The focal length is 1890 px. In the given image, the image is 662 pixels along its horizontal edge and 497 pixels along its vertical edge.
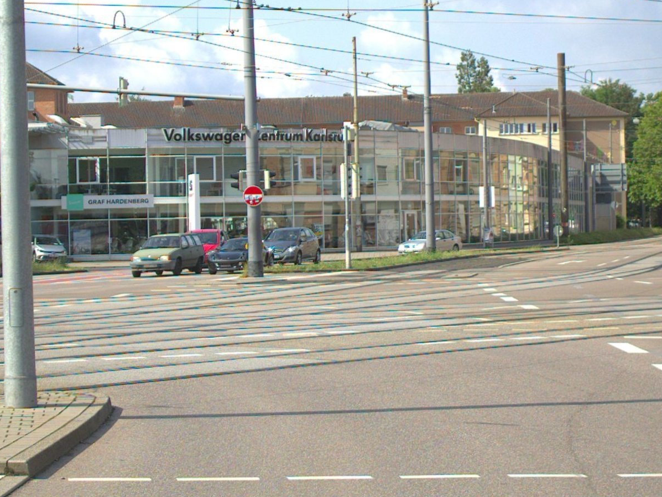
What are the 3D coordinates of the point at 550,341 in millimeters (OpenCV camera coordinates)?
(2818, 1189, 24443)

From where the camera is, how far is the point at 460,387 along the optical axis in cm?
1861

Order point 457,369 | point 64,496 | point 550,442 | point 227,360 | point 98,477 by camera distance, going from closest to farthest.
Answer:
point 64,496, point 98,477, point 550,442, point 457,369, point 227,360

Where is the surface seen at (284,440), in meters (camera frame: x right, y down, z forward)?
(-0.35, 1.43, 14.25)

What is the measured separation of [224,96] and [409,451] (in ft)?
145

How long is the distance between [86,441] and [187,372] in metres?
6.80

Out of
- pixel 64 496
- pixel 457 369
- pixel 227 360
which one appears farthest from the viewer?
pixel 227 360

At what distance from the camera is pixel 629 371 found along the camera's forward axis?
66.7 feet

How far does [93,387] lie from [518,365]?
5.13 metres

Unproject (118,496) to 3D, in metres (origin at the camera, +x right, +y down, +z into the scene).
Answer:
(-1.24, 1.44, 11.05)

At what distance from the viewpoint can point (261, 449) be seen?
13564 mm

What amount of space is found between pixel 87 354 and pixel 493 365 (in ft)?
17.8

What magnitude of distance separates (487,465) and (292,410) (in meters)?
3.85

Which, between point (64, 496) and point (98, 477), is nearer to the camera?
point (64, 496)

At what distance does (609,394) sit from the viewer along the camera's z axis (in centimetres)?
1800

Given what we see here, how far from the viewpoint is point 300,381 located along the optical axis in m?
19.2

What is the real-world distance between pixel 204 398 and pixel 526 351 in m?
6.30

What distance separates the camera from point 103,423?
14273 millimetres

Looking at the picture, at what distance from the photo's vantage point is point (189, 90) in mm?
57370

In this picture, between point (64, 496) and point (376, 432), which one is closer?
point (64, 496)

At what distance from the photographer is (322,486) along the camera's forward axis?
1175 cm

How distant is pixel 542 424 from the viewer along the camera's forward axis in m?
15.5

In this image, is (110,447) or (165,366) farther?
(165,366)
